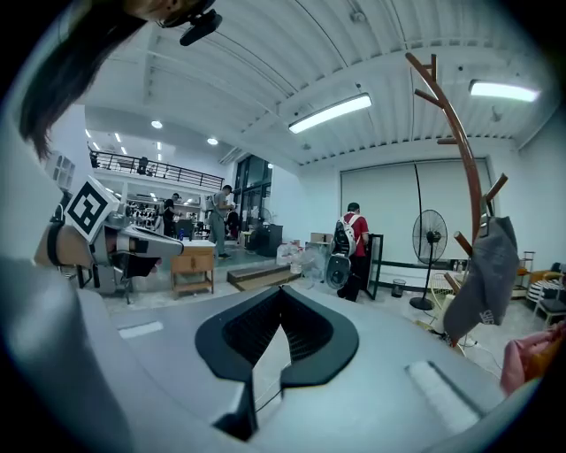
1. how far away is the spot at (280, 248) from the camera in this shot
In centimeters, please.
approximately 307.8 cm
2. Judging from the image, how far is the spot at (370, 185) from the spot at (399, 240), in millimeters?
approximately 1308 mm
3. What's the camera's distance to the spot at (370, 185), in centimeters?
approximately 259.8 cm
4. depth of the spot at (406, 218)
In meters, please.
approximately 2.076 m
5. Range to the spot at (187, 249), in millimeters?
approximately 1515 mm
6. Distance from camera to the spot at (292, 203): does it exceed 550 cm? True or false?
false
